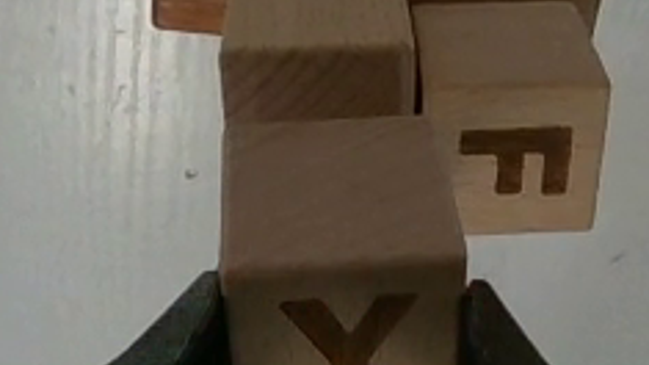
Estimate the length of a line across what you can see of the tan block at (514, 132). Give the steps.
Physical size ≈ 3.9 cm
Endpoints: (510, 5), (518, 231)
Size in pixels = sqrt((518 - 510)^2 + (231 - 5)^2) = 226 px
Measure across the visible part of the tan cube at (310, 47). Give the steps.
Physical size ≈ 2.9 cm
Endpoints: (221, 49), (411, 45)
Size in pixels = sqrt((411 - 221)^2 + (49 - 45)^2) = 190 px
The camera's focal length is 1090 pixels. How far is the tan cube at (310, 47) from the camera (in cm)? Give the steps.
Distance from the camera = focal length * physical size / size in pixels = 1090 * 2.9 / 190 = 16.6 cm
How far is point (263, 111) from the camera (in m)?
0.170
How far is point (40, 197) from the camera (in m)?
0.265
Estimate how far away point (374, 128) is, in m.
0.158
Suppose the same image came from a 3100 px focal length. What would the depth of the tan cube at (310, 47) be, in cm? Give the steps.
Distance from the camera = focal length * physical size / size in pixels = 3100 * 2.9 / 190 = 47.3 cm
